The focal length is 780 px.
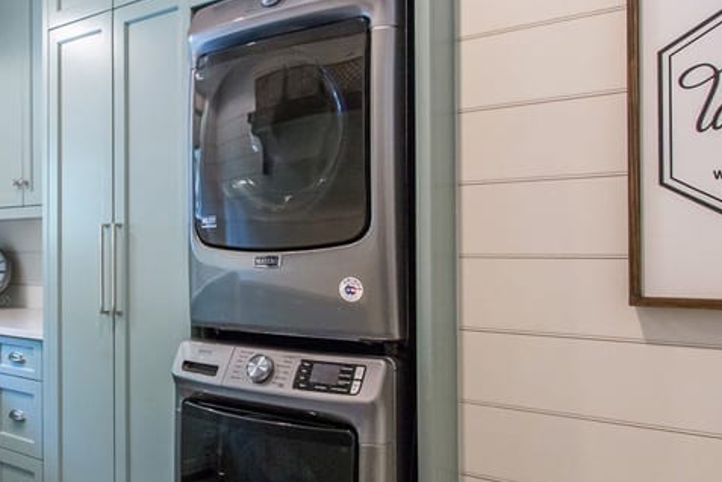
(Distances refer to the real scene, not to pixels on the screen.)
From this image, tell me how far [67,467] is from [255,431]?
109cm

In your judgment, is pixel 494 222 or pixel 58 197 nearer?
pixel 494 222

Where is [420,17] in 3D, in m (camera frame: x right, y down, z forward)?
(0.12, -0.50, 1.84)

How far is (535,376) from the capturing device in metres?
1.88

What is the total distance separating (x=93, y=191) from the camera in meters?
2.53

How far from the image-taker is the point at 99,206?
2511 millimetres

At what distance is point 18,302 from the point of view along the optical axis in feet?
12.2

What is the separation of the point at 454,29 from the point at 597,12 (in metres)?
0.31

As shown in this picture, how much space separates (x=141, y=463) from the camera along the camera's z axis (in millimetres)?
2427

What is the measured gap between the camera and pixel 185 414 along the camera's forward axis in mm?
2089

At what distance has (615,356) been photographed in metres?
1.79

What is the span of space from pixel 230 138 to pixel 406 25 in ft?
1.72

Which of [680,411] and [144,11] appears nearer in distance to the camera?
[680,411]

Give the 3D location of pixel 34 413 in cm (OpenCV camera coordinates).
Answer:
(-124, 66, 278)

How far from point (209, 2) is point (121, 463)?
1.48 metres

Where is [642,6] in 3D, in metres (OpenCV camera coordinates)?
(0.54, -0.47, 1.75)

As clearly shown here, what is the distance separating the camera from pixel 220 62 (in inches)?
81.1

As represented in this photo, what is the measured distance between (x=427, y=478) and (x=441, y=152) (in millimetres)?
736

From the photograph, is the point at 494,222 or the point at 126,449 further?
the point at 126,449

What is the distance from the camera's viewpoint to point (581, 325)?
182 cm

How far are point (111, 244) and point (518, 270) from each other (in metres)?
1.28
